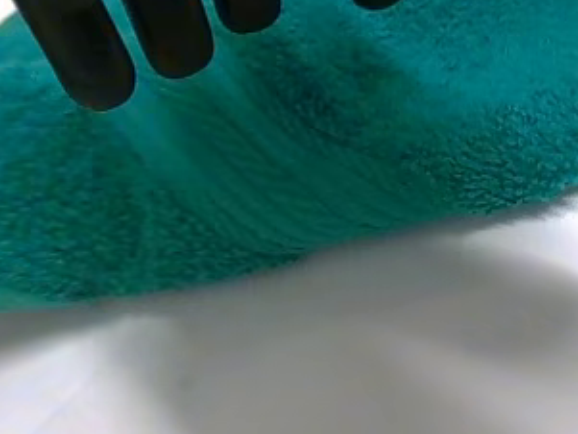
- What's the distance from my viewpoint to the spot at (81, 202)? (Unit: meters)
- 0.203 meters
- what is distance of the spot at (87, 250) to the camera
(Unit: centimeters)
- 20.3 centimeters
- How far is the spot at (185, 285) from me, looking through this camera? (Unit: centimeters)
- 19.6 centimeters
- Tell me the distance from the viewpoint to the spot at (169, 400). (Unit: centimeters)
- 17.6 centimeters
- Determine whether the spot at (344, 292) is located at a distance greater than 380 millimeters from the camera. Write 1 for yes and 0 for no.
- 0
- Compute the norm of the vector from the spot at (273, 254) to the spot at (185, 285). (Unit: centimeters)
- 2.4 centimeters
